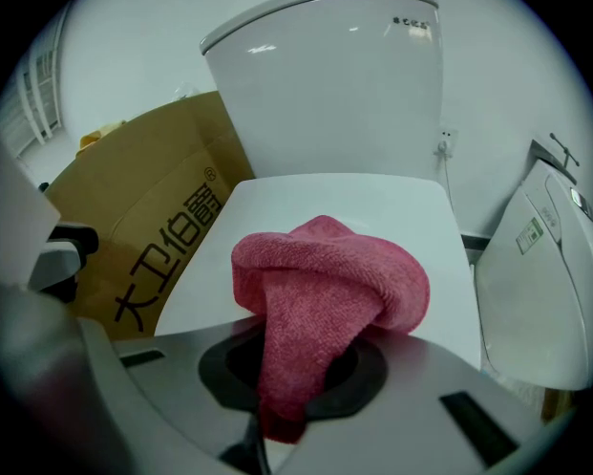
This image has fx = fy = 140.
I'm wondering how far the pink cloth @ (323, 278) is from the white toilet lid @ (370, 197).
Straight line: 14.6 cm.
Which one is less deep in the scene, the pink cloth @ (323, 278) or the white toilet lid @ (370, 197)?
the pink cloth
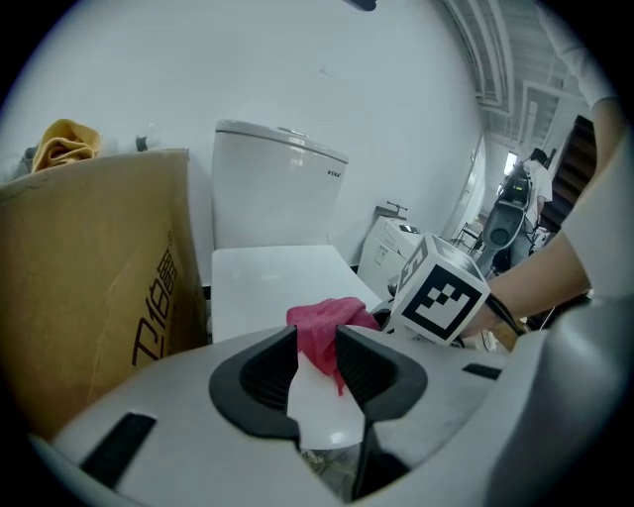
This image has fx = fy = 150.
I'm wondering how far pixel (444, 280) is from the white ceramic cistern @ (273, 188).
Straight line: 37.1 cm.
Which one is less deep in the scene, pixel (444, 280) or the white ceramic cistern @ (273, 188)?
pixel (444, 280)
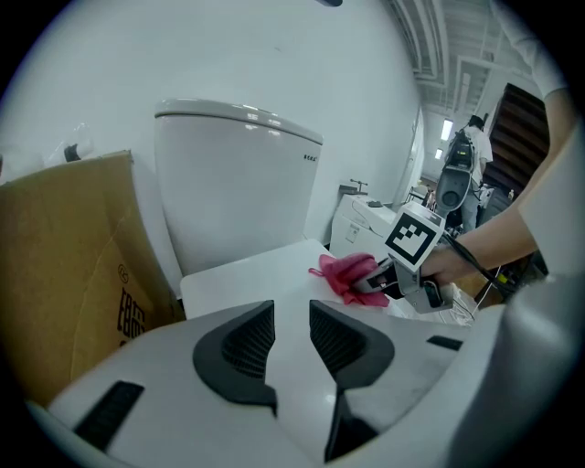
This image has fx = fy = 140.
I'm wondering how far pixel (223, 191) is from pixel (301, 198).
Straight line: 20.1 cm.
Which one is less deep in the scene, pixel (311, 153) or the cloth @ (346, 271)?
the cloth @ (346, 271)
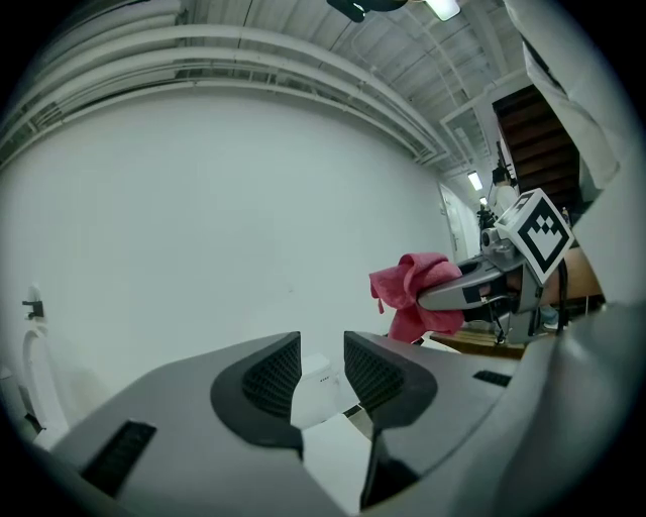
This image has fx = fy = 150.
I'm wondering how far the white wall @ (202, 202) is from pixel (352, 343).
Straight line: 89.9 cm.
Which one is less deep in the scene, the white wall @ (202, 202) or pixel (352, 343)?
pixel (352, 343)
